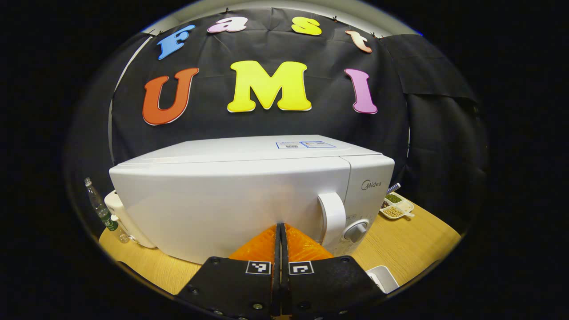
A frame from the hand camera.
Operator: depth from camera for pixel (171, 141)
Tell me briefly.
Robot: The camera is 48.1 centimeters from pixel (171, 141).
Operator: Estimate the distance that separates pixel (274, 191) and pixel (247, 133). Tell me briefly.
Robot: approx 48.8 centimeters
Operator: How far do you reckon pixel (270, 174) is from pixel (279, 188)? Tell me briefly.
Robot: Estimated: 1.7 centimeters.
